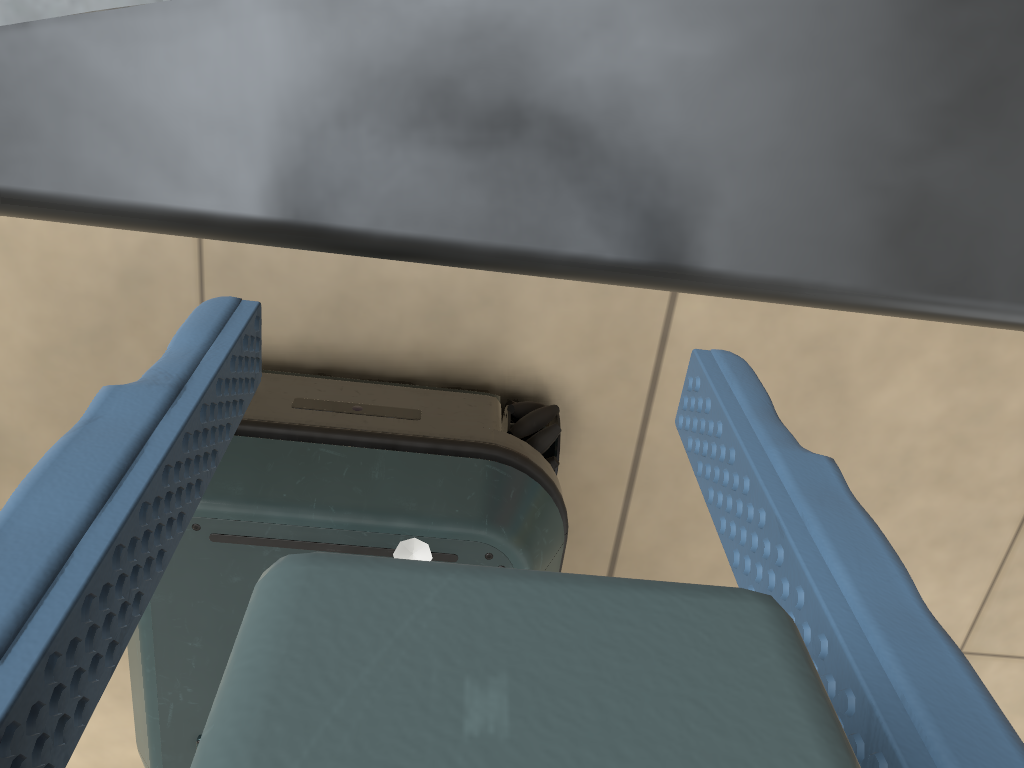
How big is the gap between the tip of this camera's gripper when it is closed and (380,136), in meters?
0.052

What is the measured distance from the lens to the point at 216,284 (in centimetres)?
101.3

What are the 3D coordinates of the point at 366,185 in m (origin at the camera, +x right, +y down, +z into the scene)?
(-0.030, -0.042, 0.183)

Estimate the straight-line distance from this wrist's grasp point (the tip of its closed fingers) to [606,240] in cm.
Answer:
4.4

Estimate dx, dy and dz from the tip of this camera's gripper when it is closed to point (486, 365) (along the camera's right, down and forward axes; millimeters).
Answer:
(-24, -19, 901)

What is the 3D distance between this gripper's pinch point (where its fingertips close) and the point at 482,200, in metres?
0.039

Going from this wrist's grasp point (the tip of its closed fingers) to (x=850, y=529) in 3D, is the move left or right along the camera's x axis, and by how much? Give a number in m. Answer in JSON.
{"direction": "right", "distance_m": 0.052}

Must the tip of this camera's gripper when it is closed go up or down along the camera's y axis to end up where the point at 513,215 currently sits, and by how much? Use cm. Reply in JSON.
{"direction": "up", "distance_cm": 3.2}

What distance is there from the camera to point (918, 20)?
0.561 feet

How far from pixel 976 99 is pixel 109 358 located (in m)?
1.048

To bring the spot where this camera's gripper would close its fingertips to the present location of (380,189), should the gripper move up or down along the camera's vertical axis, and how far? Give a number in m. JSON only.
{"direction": "up", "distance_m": 0.037}

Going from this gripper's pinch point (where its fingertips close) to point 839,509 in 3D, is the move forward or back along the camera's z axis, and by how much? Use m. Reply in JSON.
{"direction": "back", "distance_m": 0.048}

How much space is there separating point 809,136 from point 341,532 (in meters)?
0.743

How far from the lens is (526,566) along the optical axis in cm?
89.0

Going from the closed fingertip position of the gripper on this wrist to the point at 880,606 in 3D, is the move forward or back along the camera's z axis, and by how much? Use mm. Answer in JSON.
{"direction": "back", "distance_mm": 66}

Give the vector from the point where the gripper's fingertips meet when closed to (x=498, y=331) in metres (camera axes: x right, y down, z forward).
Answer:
(-0.009, -0.059, 0.881)

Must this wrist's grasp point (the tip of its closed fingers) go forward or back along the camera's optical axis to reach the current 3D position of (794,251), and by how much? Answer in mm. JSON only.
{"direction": "forward", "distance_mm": 24}

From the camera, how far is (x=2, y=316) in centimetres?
102.3

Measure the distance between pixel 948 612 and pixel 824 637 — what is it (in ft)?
4.425

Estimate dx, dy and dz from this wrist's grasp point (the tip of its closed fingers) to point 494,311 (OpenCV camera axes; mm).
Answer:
(-14, -82, 869)
